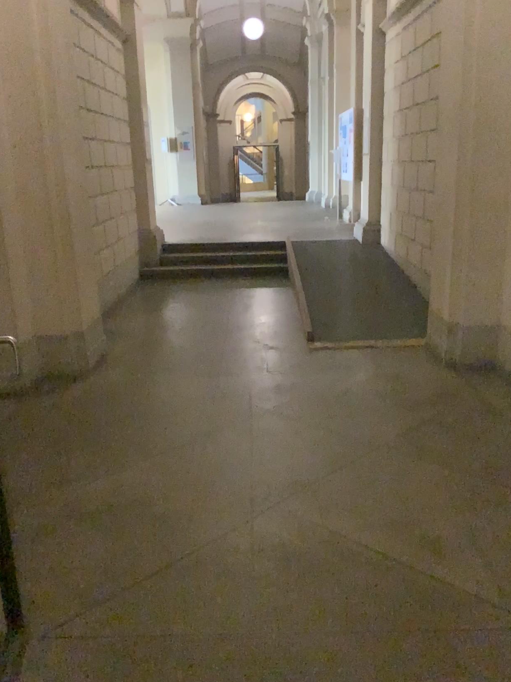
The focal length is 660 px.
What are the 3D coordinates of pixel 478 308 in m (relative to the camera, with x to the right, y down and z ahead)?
(1.56, -0.23, 4.60)

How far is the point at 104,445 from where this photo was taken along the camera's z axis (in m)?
3.61

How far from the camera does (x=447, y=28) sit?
4635 millimetres

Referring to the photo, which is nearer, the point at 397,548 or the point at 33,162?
the point at 397,548

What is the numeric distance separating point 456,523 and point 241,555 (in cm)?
91

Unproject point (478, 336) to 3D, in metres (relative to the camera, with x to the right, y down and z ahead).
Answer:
(1.58, -0.03, 4.65)

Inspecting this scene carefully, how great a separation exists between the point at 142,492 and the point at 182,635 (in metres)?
1.02

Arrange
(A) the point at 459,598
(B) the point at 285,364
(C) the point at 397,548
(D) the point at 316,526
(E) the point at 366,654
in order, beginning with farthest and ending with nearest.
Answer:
1. (B) the point at 285,364
2. (D) the point at 316,526
3. (C) the point at 397,548
4. (A) the point at 459,598
5. (E) the point at 366,654

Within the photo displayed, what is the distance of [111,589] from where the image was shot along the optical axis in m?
2.39

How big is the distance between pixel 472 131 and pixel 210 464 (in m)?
2.82

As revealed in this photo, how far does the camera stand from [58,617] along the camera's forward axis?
2256 mm

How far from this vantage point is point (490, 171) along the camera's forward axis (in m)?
4.34

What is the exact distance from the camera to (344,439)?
11.8 ft

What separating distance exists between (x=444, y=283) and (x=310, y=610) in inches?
122

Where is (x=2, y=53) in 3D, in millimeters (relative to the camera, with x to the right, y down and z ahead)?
(-1549, -1758, 4082)

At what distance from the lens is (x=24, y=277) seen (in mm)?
4455

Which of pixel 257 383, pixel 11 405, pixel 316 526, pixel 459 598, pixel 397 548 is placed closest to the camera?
pixel 459 598

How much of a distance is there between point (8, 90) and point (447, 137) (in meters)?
2.92

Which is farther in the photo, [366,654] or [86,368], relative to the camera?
[86,368]

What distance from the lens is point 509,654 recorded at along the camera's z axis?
2014mm

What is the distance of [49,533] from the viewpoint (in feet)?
9.07

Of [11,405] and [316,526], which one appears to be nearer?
[316,526]

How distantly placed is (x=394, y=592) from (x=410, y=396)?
203cm
